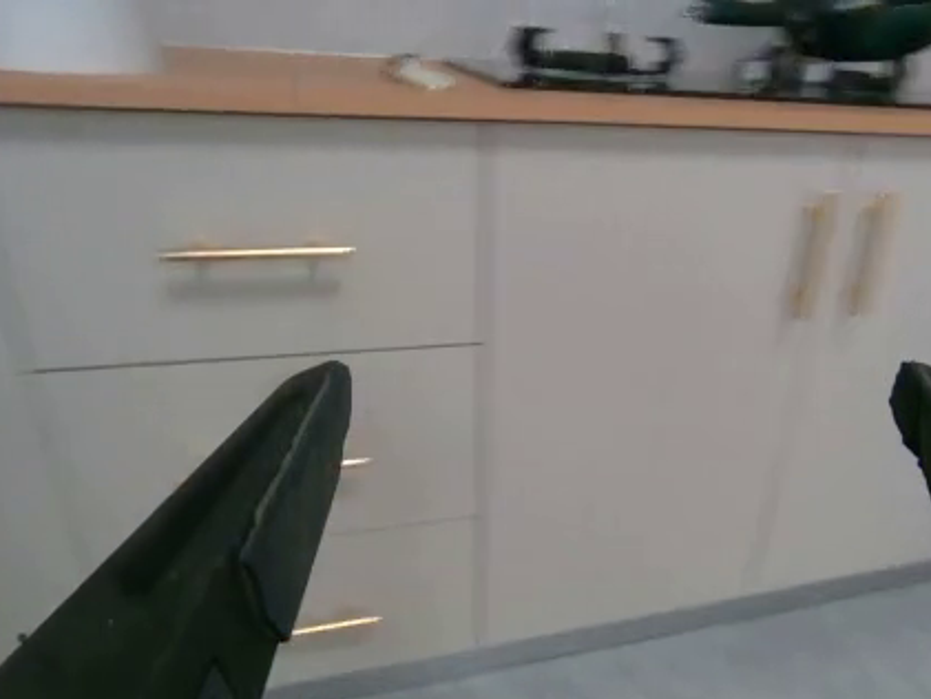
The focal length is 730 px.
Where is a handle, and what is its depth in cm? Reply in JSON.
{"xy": [879, 213], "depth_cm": 83.5}
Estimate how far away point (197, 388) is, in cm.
67.4
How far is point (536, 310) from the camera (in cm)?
75.1
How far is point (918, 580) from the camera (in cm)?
129.1
